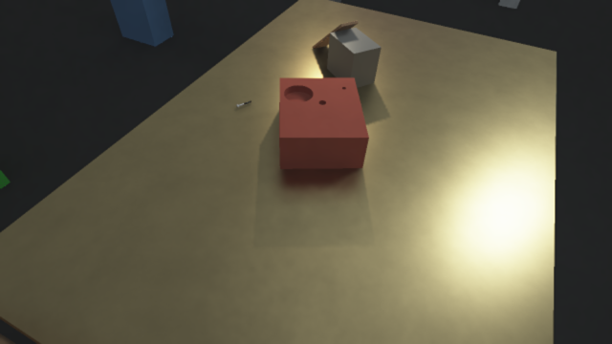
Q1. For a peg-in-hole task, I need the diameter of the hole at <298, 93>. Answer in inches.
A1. 2 inches

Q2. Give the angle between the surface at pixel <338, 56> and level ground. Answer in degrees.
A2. 90°

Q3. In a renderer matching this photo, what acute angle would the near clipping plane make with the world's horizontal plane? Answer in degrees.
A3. 43°

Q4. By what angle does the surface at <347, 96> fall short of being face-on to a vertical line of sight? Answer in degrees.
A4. 0°

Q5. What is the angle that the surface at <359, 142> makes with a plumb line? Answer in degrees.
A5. 1°

